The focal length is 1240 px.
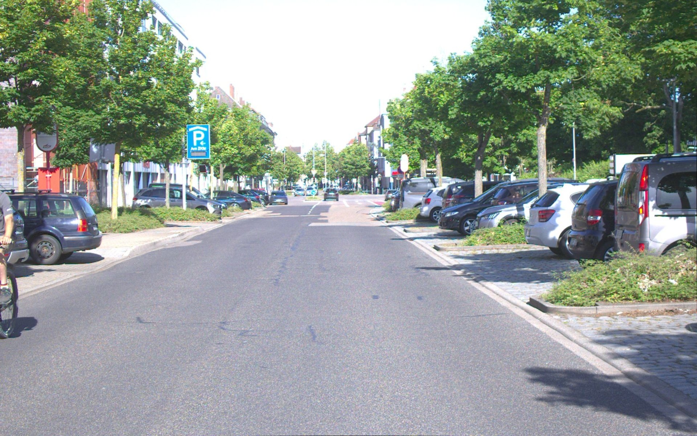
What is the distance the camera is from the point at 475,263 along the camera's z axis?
2281 centimetres

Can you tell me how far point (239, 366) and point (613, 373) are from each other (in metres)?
3.05

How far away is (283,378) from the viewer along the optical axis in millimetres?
9620

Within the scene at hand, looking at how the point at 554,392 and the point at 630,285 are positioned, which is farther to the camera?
the point at 630,285

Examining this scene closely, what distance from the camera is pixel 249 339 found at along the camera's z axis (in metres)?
12.2

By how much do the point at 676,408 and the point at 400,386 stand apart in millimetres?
1992

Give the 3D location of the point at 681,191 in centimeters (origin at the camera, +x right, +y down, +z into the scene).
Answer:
(454, -30, 1683)

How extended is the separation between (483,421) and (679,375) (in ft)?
7.98

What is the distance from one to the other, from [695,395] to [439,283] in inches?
394

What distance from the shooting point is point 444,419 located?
25.9ft

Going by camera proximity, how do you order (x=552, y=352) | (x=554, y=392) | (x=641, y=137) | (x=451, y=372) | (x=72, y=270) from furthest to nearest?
(x=641, y=137)
(x=72, y=270)
(x=552, y=352)
(x=451, y=372)
(x=554, y=392)

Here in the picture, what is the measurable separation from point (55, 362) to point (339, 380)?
281 cm

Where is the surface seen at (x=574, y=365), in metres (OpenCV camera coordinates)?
(1.91, 1.26, 10.40)

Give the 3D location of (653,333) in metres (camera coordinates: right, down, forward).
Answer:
(3.03, 1.17, 12.26)

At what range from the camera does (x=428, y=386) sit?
933cm

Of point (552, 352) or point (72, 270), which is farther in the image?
point (72, 270)

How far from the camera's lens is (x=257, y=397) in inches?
346

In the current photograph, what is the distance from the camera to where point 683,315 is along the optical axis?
13.6 m

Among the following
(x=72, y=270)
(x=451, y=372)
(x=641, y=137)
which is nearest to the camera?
(x=451, y=372)

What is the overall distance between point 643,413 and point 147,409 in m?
3.31

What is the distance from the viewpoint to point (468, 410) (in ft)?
27.2

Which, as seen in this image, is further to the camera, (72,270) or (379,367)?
(72,270)

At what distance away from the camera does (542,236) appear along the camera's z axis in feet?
80.1
